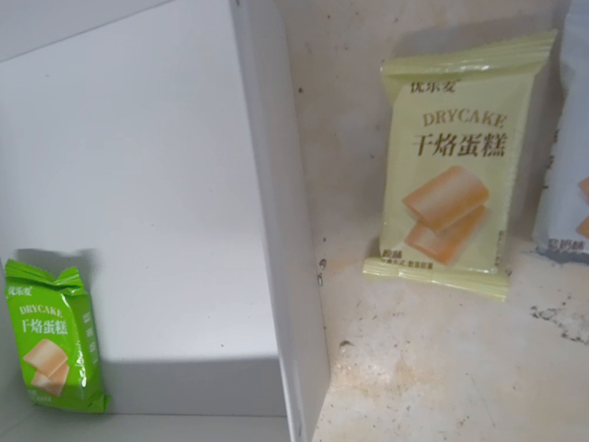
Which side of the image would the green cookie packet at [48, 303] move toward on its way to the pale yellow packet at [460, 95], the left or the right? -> right
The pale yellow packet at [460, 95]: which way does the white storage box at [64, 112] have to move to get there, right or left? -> right
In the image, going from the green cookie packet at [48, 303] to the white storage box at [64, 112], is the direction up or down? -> up
